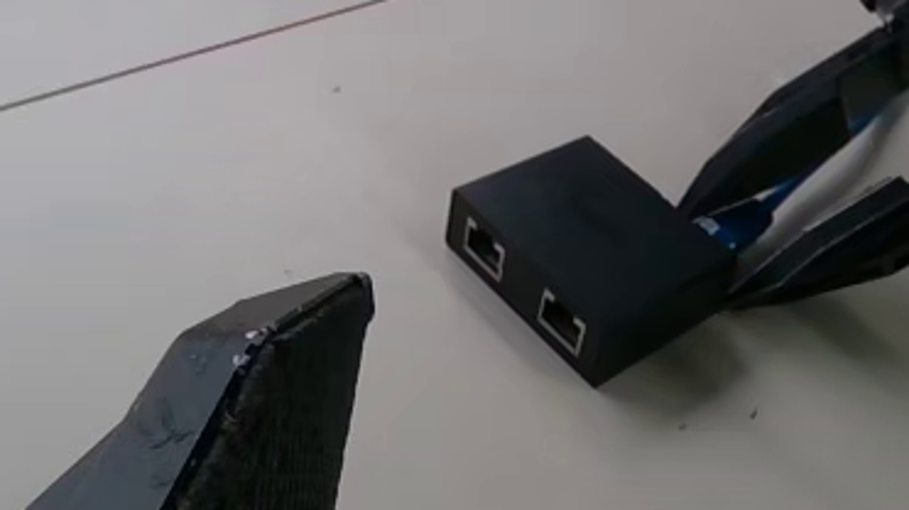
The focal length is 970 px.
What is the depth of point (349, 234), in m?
0.231
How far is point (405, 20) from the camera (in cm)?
30.6
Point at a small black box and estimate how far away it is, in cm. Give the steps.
Position in the image: (579, 243)
Edge pixels: (507, 169), (677, 335)
Size in the image = √((677 - 507)² + (335 - 169)²) = 238 px
Physical size ≈ 5.8 cm
Depth = focal length · physical size / size in the image = 970 · 5.8 / 238 = 23.6 cm
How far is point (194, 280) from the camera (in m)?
0.211
